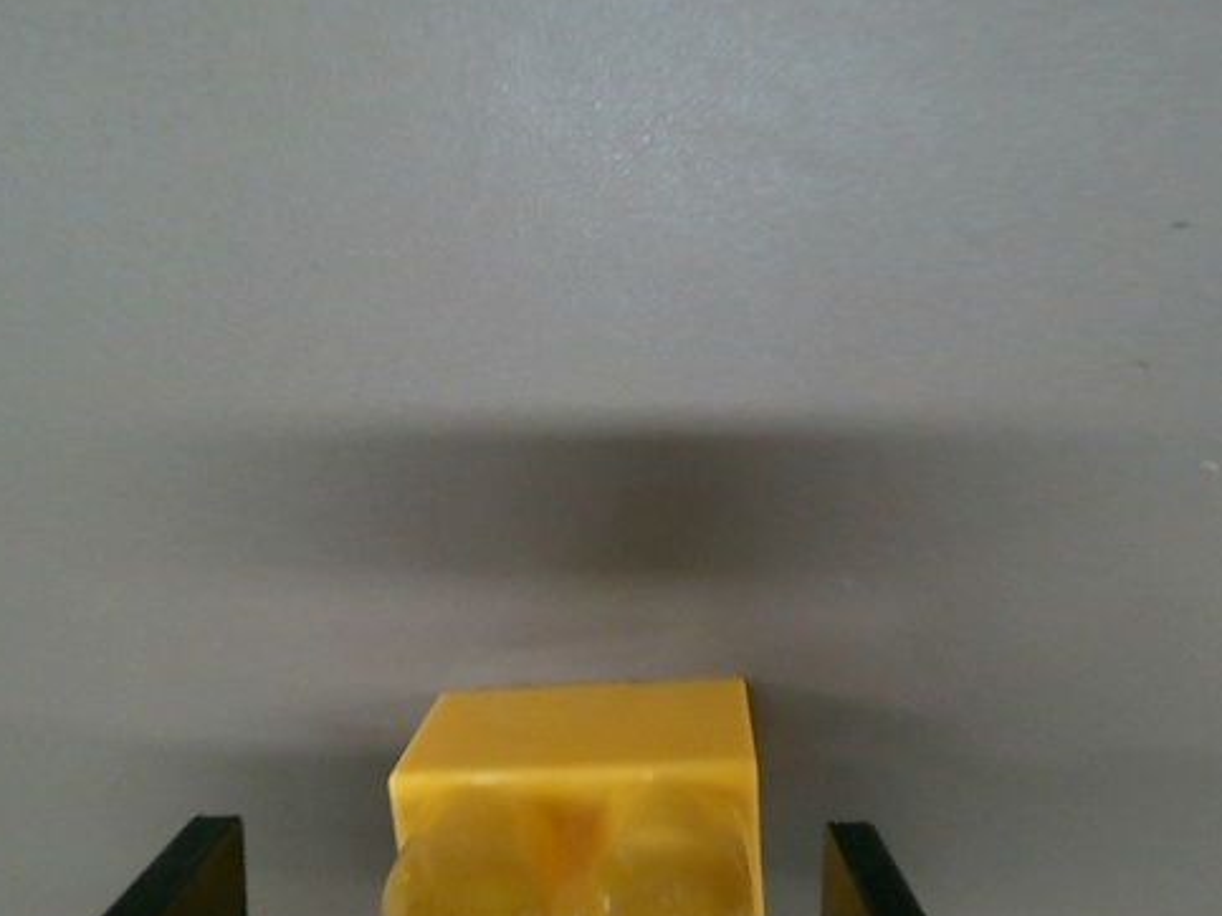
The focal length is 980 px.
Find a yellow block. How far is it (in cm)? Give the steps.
Pixel: (595, 808)
Edges: (397, 842), (756, 828)
Apparent size = √((756 − 397)² + (842 − 828)²) = 359 px
Physical size ≈ 5.8 cm
Distance = focal length × physical size ÷ apparent size = 980 × 5.8 ÷ 359 = 15.8 cm
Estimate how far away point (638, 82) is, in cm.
17.8
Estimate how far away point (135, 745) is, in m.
0.21
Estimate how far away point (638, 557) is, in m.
0.19
